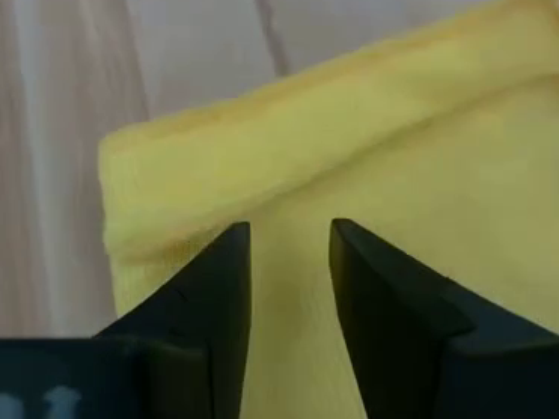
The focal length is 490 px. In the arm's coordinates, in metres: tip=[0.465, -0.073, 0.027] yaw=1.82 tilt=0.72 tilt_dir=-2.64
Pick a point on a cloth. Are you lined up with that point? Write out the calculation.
Cloth: at (434, 137)
Spot straight below the gripper: (294, 250)
Offset right in the image ~ 0.037 m
Offset up in the image ~ 0.028 m
Image right, in the arm's axes = (cos(yaw), sin(yaw)) = (cos(1.82), sin(1.82)) = (-0.247, 0.969)
Image up, in the arm's axes = (-sin(yaw), cos(yaw)) = (-0.969, -0.247)
Move = offset right * image right + offset up * image up = 0.037 * (-0.247, 0.969) + 0.028 * (-0.969, -0.247) = (-0.036, 0.029) m
New position = tip + move = (0.465, -0.073) + (-0.036, 0.029) = (0.429, -0.044) m
Distance to move = sqrt((-0.036)**2 + 0.029**2) = 0.046 m
Lined up (within 0.02 m)? 0.046 >= 0.02, so no
